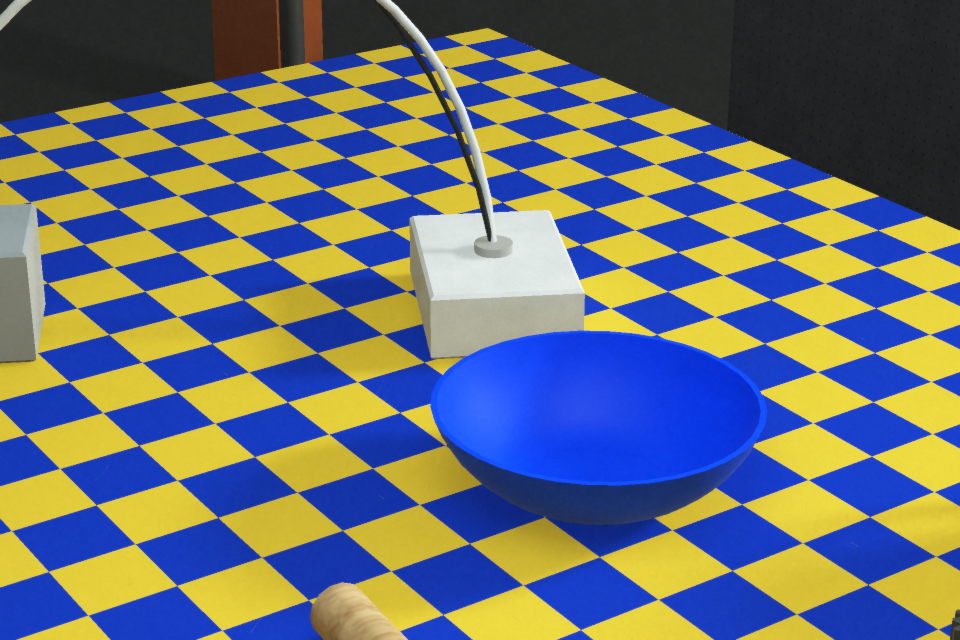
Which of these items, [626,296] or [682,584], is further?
[626,296]

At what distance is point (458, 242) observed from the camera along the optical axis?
1.131m

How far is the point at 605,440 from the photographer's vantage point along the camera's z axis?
3.247ft

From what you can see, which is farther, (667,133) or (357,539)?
(667,133)

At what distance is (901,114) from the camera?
277.7 centimetres

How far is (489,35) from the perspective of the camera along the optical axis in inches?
63.63

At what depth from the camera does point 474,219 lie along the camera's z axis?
3.813ft

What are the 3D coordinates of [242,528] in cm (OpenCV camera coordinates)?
(-10.8, 9.5, 92.1)

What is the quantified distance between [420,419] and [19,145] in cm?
49.0

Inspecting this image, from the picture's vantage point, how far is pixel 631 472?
96.2 cm

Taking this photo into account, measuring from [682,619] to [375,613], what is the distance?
0.442 ft

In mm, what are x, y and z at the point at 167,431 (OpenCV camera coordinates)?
(-156, 56, 1006)

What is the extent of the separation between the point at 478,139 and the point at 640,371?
427mm

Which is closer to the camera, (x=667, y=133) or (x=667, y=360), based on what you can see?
(x=667, y=360)

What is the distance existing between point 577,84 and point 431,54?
1.353 feet

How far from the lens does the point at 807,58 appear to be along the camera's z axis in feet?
9.543

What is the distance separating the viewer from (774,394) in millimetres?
1045
